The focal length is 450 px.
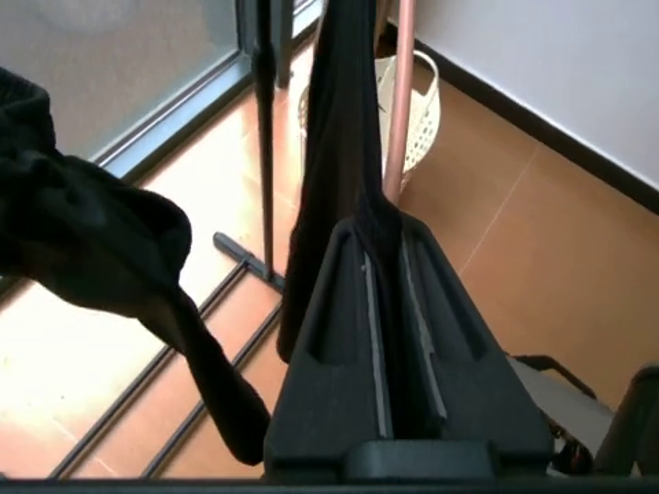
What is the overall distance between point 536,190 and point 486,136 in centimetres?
26.0

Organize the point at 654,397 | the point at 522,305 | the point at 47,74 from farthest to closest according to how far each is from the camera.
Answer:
the point at 522,305 > the point at 47,74 > the point at 654,397

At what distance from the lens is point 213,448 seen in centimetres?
108.8

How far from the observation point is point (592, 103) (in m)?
1.384

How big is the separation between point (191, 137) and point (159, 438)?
893 millimetres

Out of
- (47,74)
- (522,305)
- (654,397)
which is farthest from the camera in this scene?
(522,305)

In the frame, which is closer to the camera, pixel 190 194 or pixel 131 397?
pixel 131 397

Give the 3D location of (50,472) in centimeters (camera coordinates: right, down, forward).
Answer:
(-63.4, 51.5, 102.9)

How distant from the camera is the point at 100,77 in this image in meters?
1.118

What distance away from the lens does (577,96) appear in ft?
4.585

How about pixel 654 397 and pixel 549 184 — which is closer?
pixel 654 397

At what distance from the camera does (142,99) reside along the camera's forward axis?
1286 mm

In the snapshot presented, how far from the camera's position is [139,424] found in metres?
1.095

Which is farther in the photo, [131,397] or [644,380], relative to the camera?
[131,397]

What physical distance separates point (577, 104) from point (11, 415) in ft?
5.984

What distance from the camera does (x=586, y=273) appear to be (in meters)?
1.380

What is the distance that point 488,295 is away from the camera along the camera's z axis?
1.323 meters

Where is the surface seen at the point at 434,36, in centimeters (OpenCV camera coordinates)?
(37.2, -74.2, 154.7)

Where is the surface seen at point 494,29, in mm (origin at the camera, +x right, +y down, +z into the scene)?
(533, -699, 1400)

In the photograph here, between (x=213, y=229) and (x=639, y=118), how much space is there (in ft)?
4.412

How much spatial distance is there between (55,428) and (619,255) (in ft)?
5.552

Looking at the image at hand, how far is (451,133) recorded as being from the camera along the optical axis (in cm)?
156.4

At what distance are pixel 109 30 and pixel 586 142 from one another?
1.473 m
